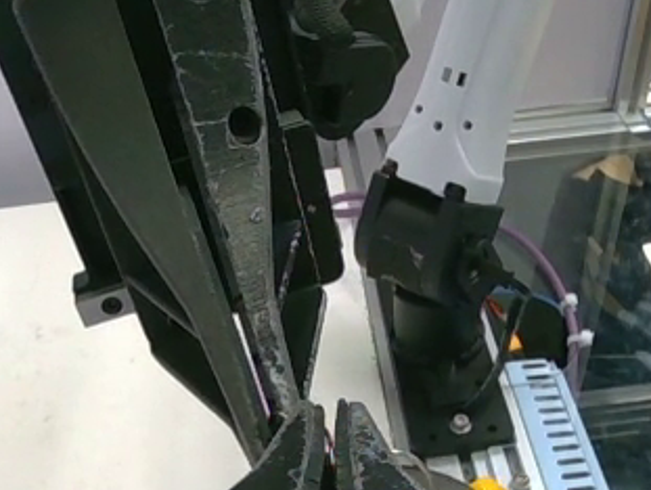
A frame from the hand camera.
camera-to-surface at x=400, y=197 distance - 0.502m
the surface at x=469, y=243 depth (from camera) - 0.498m
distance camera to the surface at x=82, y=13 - 0.184m
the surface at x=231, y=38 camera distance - 0.189m
